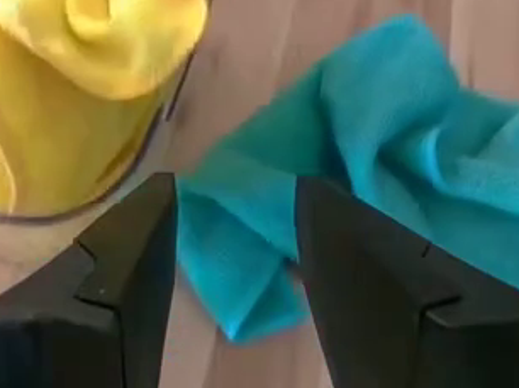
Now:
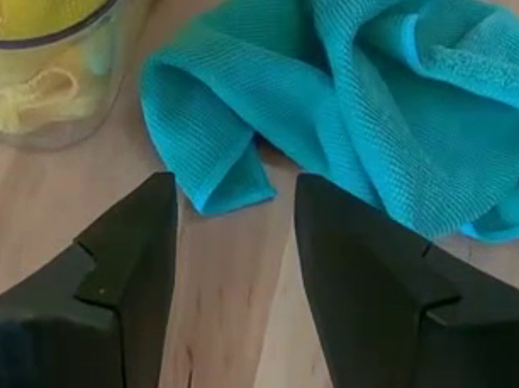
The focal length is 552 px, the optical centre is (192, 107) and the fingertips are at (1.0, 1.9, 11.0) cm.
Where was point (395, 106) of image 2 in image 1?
[425, 225]
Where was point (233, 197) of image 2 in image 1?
[265, 322]
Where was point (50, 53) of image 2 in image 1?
[73, 225]
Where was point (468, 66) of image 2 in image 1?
[495, 181]
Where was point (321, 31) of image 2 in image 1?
[342, 151]
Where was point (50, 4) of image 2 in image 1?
[75, 169]
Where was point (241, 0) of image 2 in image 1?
[263, 121]
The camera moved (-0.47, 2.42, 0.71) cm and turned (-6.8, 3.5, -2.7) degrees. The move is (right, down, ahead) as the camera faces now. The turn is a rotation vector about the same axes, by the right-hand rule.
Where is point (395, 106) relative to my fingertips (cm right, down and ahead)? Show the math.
Same point in image 1: (425, 225)
Lens distortion: small
Corrected for the turn = (425, 225) rotated by (6.8, -3.5, 2.7) degrees = (378, 166)
Disparity in y = 166 − 106 = 60 px
Pixels from centre = 166 − 107 = 59 px
Depth = (focal length × move down − pixels from centre × move ahead) ÷ disparity = (552 × 2.42 − 59 × 0.71) ÷ 60 = (1335.84 − 41.89) ÷ 60 = 1293.95 ÷ 60 = 21.6 cm
Right of the camera = (x − centre x) × depth ÷ focal length = (395 − 192) × 21.6 ÷ 552 = 7.9 cm
Down from the camera = (y − centre y) × depth ÷ focal length = (106 − 107) × 21.6 ÷ 552 = 0.0 cm
From the fingertips = (right, down, depth) − fingertips = (7.9, 0.0, 21.6) − (1.0, 1.9, 11.0) = (6.9, -1.9, 10.6) cm
Between the fingers? no
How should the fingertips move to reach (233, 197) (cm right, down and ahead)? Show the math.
Same point in image 1: (265, 322)
Lens distortion: small
Corrected for the turn = (265, 322) rotated by (6.8, -3.5, 2.7) degrees = (221, 251)
Disparity in y = 251 − 197 = 54 px
Pixels from centre = 251 − 107 = 144 px
Depth = (focal length × move down − pixels from centre × move ahead) ÷ disparity = (552 × 2.42 − 144 × 0.71) ÷ 54 = (1335.84 − 102.24) ÷ 54 = 1233.6 ÷ 54 = 22.8 cm
Right of the camera = (x − centre x) × depth ÷ focal length = (233 − 192) × 22.8 ÷ 552 = 1.7 cm
Down from the camera = (y − centre y) × depth ÷ focal length = (197 − 107) × 22.8 ÷ 552 = 3.7 cm
From the fingertips = (right, down, depth) − fingertips = (1.7, 3.7, 22.8) − (1.0, 1.9, 11.0) = (0.7, 1.8, 11.8) cm
Between the fingers? no
